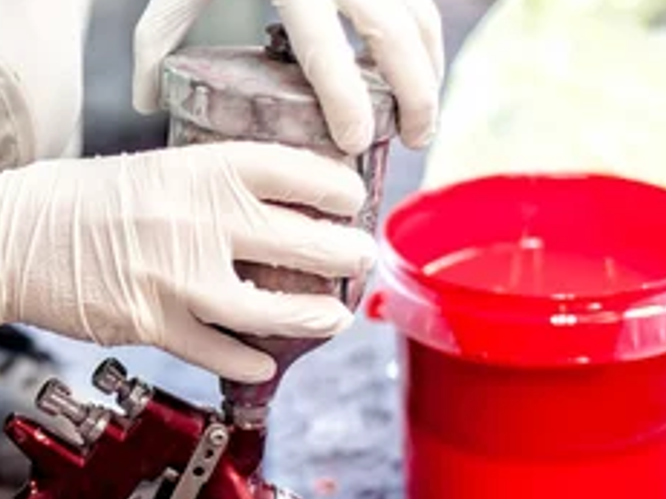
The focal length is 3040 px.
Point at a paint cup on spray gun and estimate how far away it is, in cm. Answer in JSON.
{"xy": [289, 122], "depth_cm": 124.4}
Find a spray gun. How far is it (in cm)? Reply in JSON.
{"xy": [102, 448], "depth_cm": 129.3}
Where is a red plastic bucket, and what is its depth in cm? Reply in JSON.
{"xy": [552, 364], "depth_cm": 141.9}
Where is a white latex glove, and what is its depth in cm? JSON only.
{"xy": [168, 249], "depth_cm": 125.6}
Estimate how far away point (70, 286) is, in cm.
127.1
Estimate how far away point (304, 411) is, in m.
1.655
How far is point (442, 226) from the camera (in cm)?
154.4
